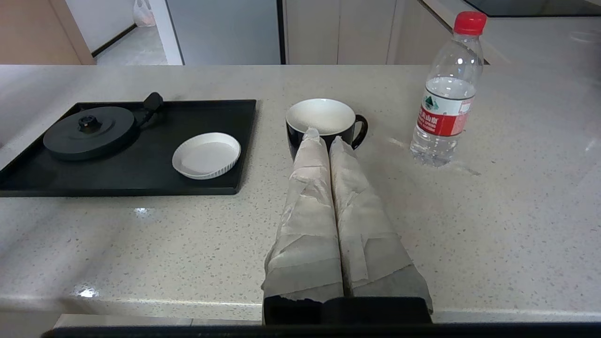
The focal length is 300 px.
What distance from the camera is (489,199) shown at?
1.329ft

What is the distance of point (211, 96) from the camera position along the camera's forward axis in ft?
2.006

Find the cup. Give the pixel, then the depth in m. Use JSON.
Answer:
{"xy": [324, 119], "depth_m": 0.422}

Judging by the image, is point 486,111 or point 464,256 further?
point 486,111

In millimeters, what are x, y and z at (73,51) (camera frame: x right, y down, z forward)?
(-2013, -1056, 2659)

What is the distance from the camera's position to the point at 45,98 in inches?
23.90

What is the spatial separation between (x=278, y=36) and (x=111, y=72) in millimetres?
1282

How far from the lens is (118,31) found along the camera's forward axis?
139.33 inches

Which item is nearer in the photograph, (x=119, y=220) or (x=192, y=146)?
(x=119, y=220)

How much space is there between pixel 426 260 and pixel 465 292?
0.048m

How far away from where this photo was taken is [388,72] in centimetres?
67.0

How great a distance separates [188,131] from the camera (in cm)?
52.3

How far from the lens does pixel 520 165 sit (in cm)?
45.1

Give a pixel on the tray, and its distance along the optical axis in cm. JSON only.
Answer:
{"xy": [141, 165], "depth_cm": 46.1}

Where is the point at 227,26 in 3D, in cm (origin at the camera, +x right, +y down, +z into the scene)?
(-44.5, -85.3, 178.9)

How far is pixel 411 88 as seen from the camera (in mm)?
618

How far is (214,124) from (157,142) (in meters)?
0.097

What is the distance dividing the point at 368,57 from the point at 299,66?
1276 mm

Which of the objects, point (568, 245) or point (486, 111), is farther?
point (486, 111)
